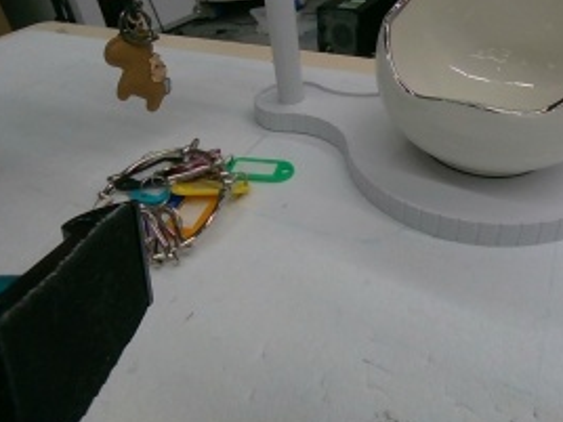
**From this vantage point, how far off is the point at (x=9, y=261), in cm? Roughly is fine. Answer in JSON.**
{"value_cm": 27}

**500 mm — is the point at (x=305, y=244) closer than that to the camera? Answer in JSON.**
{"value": true}

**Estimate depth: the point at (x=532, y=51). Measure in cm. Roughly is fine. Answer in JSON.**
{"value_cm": 27}

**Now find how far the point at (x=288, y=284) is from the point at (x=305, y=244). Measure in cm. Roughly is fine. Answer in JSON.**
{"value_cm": 3}

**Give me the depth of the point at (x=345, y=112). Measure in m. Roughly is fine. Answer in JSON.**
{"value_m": 0.32}

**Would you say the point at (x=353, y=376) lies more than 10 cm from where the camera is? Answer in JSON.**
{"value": true}

